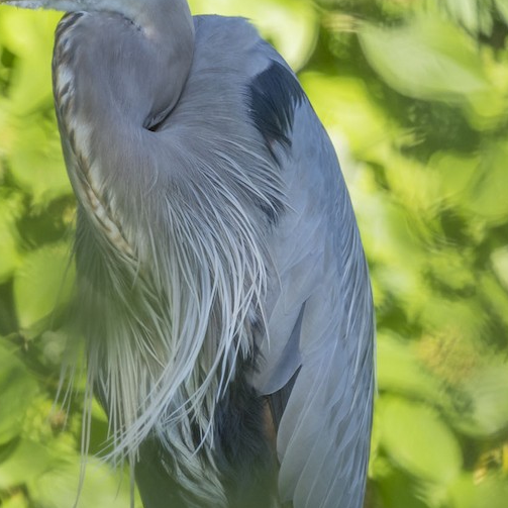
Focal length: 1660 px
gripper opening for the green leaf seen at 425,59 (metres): 0.077
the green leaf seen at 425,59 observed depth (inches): 61.1
